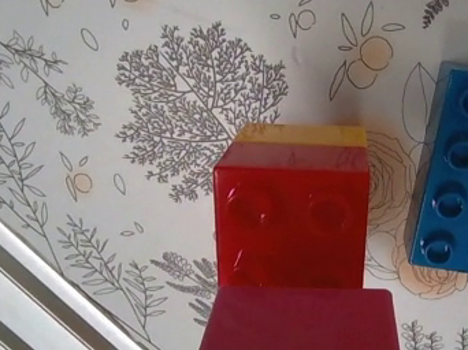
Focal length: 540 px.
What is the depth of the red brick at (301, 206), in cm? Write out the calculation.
Real size ≈ 3.2 cm
Endpoints: (214, 206), (367, 206)
Apparent size = 367 - 214 = 153 px
Depth = focal length * real size / apparent size = 540 * 3.2 / 153 = 11.3 cm
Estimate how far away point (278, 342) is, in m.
0.08
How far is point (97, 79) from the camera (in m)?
0.18
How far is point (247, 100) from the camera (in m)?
0.18
